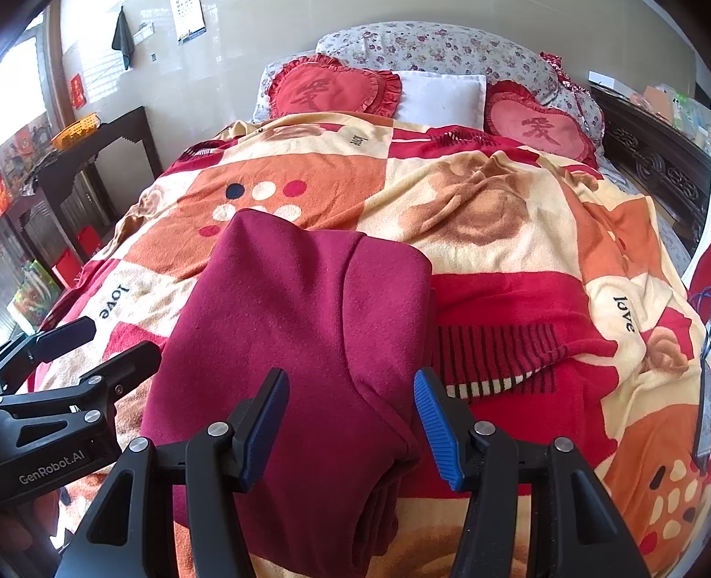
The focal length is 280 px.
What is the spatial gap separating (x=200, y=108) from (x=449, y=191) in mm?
1560

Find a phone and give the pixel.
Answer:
(705,415)

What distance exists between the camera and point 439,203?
30.1 centimetres

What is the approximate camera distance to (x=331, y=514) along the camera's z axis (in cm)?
9.3

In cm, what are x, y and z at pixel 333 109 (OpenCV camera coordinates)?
(-6.1, -50.9, 68.6)

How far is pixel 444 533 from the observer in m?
0.12

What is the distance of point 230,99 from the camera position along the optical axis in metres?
1.12

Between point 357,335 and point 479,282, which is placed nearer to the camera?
point 357,335

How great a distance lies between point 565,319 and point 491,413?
12.7 centimetres

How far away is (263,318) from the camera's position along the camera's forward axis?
0.596 ft

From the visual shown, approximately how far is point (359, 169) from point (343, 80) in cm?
56.6

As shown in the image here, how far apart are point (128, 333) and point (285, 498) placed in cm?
26.8

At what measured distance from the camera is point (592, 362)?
0.19 meters

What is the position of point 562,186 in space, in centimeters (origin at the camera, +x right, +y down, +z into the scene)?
(31.4, -15.9, 32.6)

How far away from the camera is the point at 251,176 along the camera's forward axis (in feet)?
1.24

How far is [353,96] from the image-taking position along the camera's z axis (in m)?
0.67

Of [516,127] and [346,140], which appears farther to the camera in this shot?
[516,127]

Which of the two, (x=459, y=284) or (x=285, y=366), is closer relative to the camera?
(x=285, y=366)
